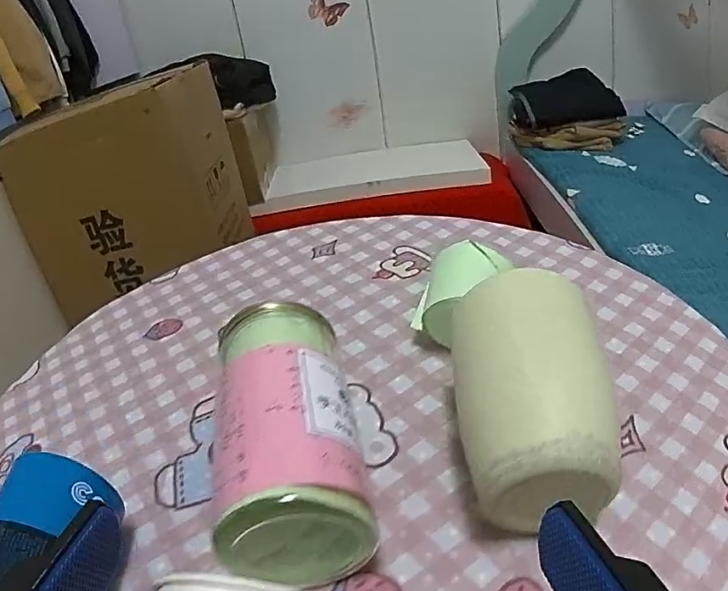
> Checking: how far is the point at <684, 505> from the cardboard box located at <131, 208> (cm)? If something is missing from the image, reply can't see it.
Best guess: 105.2 cm.
> The point at <9, 457> or the point at <110, 496>, which one's closer?
The point at <110, 496> is closer.
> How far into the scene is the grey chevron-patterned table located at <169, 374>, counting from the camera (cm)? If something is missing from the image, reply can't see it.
can't see it
